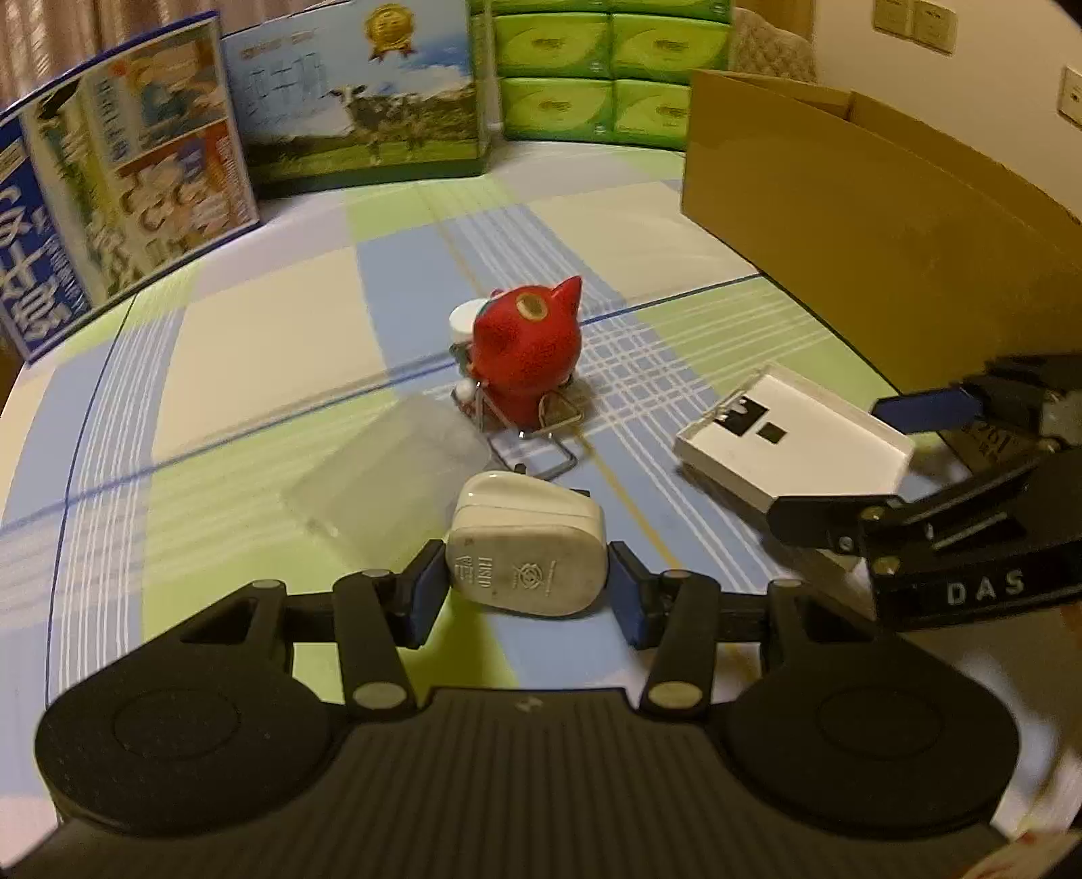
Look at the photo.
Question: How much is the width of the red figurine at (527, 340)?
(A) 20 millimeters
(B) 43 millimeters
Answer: (B) 43 millimeters

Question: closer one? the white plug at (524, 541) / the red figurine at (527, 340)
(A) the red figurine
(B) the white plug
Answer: (B) the white plug

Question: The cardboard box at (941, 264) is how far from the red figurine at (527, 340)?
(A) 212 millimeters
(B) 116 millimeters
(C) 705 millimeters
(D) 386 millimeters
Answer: (A) 212 millimeters

